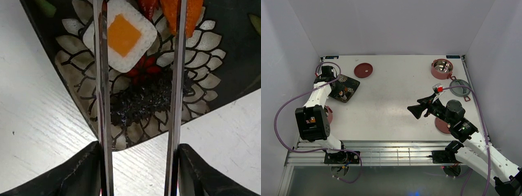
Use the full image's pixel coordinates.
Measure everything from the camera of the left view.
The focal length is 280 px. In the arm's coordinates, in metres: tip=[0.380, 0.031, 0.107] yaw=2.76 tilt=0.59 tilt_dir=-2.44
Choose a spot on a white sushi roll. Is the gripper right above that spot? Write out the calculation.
White sushi roll: pixel (121, 34)
Spot straight below the gripper: (117, 109)
Gap right in the picture ≈ 0.005 m
Gap up in the picture ≈ 0.056 m
Picture right, in the arm's axes = (cos(yaw), sin(yaw)) = (cos(2.76), sin(2.76)) = (-0.928, 0.372)
Picture up, in the arm's axes = (-sin(yaw), cos(yaw)) = (-0.372, -0.928)
Move = gap right * picture right + gap up * picture up = 0.005 * (-0.928, 0.372) + 0.056 * (-0.372, -0.928) = (-0.025, -0.050) m
Target = tip + move = (0.380, 0.031) + (-0.025, -0.050) = (0.355, -0.019) m
Distance to move = sqrt((-0.025)^2 + (-0.050)^2) = 0.056 m
Lined up (within 0.02 m)? 0.056 >= 0.02, so no
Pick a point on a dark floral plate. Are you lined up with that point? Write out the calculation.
Dark floral plate: pixel (246, 31)
Spot straight below the gripper: (117, 109)
Gap right in the picture ≈ 0.112 m
Gap up in the picture ≈ 0.054 m
Picture right, in the arm's axes = (cos(yaw), sin(yaw)) = (cos(2.76), sin(2.76)) = (-0.928, 0.372)
Picture up, in the arm's axes = (-sin(yaw), cos(yaw)) = (-0.372, -0.928)
Move = gap right * picture right + gap up * picture up = 0.112 * (-0.928, 0.372) + 0.054 * (-0.372, -0.928) = (-0.124, -0.008) m
Target = tip + move = (0.380, 0.031) + (-0.124, -0.008) = (0.256, 0.023) m
Distance to move = sqrt((-0.124)^2 + (-0.008)^2) = 0.124 m
Lined up (within 0.02 m)? 0.124 >= 0.02, so no
